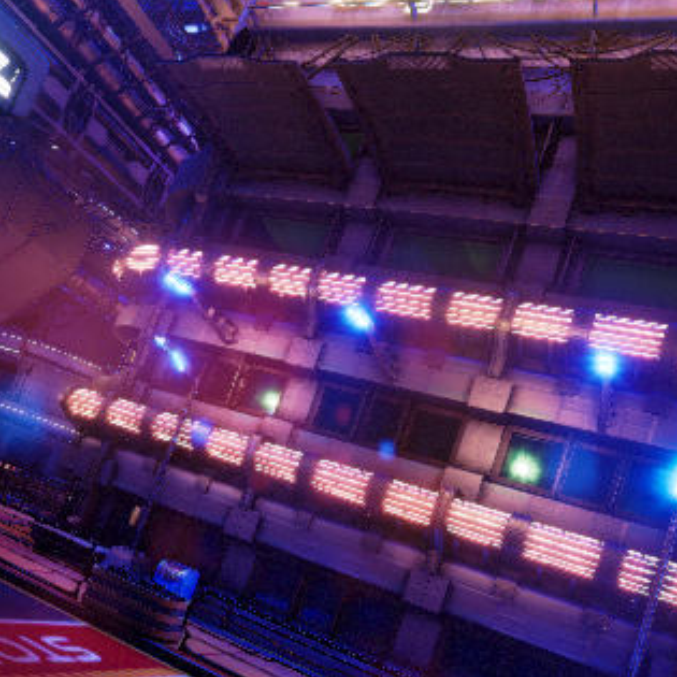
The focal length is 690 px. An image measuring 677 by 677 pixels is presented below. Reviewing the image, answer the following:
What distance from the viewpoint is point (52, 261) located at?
3187 cm

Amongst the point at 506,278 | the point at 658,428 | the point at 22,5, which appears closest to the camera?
the point at 658,428

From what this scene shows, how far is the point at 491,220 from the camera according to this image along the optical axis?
708 inches

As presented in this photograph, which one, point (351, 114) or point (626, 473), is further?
point (351, 114)

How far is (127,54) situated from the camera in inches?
1126

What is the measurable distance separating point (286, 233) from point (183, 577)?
34.5 feet

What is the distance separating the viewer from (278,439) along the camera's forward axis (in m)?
17.4

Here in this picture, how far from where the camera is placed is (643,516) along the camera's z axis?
1441cm

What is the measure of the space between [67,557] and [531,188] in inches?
614

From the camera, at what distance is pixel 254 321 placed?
19.3m

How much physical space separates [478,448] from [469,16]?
1120 cm

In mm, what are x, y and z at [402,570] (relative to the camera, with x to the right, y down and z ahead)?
(1462, 5335, 15117)

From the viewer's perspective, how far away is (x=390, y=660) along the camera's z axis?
14664mm

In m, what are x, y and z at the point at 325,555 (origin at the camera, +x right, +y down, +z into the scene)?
(-0.32, 5.25, 15.88)

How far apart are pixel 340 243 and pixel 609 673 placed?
1261cm

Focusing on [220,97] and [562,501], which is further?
[220,97]

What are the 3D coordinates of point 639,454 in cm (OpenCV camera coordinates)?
(646, 259, 1492)

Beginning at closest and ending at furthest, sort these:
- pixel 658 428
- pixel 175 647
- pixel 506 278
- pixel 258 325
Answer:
1. pixel 175 647
2. pixel 658 428
3. pixel 506 278
4. pixel 258 325

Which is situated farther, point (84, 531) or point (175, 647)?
point (84, 531)

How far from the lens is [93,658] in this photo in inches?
411

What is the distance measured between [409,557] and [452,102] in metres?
10.0

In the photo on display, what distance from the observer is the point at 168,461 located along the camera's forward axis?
17.3 m

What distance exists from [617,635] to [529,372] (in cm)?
590
